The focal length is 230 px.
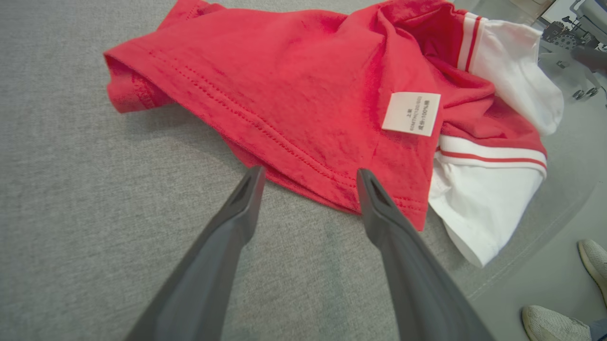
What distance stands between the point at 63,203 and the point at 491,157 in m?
0.262

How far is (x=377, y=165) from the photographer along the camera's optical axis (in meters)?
0.143

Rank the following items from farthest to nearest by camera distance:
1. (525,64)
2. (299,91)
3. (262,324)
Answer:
(525,64) → (299,91) → (262,324)

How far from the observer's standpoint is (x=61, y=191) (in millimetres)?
100

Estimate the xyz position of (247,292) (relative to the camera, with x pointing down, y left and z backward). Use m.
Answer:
(0.061, 0.026, -0.108)

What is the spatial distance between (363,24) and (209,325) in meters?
0.213

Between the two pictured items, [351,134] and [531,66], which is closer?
[351,134]

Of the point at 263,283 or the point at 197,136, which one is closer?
the point at 263,283

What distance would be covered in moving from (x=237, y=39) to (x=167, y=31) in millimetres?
35

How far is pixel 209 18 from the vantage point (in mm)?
127

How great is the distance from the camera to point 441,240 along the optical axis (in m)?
0.159

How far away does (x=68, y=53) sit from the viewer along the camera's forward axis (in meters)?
0.135

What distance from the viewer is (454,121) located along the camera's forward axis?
0.152 meters

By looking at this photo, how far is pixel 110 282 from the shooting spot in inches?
3.64

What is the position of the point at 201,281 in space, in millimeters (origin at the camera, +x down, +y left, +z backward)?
(31, 27, -61)

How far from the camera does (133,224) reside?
0.104 metres

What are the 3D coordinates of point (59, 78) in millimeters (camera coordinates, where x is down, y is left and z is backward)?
(-49, 140, -125)

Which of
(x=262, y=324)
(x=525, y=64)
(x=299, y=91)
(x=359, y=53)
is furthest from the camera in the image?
(x=525, y=64)

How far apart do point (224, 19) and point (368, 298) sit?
0.584 ft

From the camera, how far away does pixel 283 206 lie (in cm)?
13.0

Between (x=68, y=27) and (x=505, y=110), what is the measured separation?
357 millimetres

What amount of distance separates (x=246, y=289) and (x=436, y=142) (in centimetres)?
13.7

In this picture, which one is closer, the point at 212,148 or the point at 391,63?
the point at 212,148
